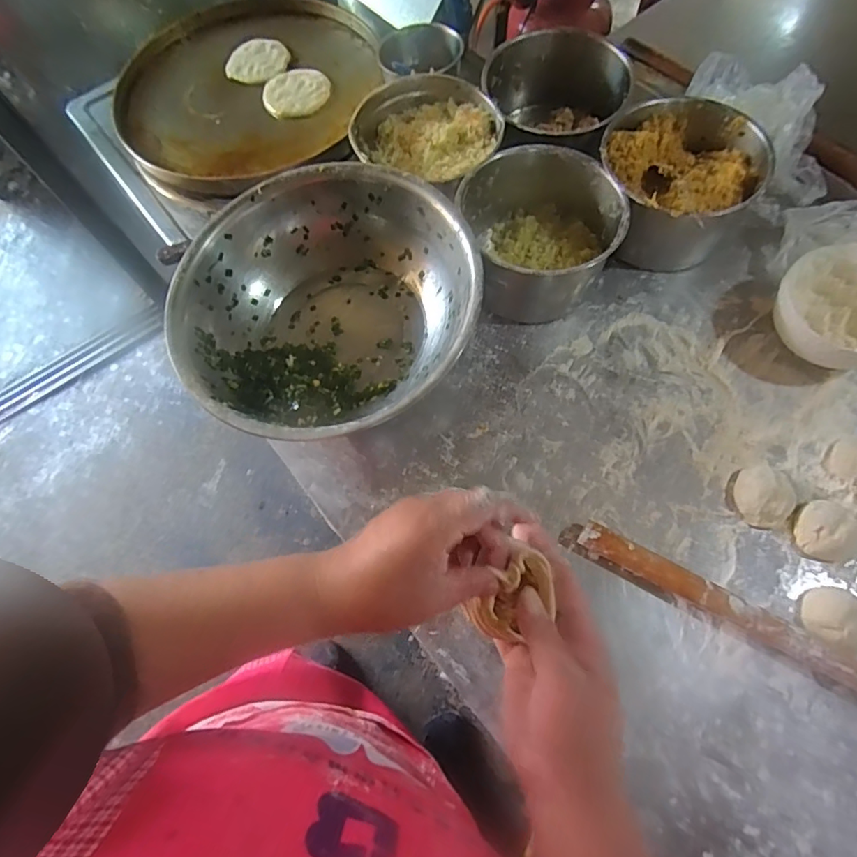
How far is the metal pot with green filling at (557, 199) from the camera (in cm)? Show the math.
Edge pixels: (542, 144), (542, 324)
Actual span ≈ 24.5 cm
Span in pixels = 324 - 144 = 180 px
Focal length ≈ 500 px
Distance = focal length * actual span / span in pixels = 500 * 24.5 / 180 = 68.1 cm
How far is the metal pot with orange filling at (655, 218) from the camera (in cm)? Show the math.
Edge pixels: (687, 96), (687, 270)
Actual span ≈ 24.4 cm
Span in pixels = 270 - 96 = 174 px
Distance = focal length * actual span / span in pixels = 500 * 24.4 / 174 = 70.1 cm
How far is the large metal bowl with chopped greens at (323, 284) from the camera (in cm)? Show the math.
Edge pixels: (166, 296), (483, 296)
Actual span ≈ 41.6 cm
Span in pixels = 483 - 166 = 317 px
Distance = focal length * actual span / span in pixels = 500 * 41.6 / 317 = 65.6 cm
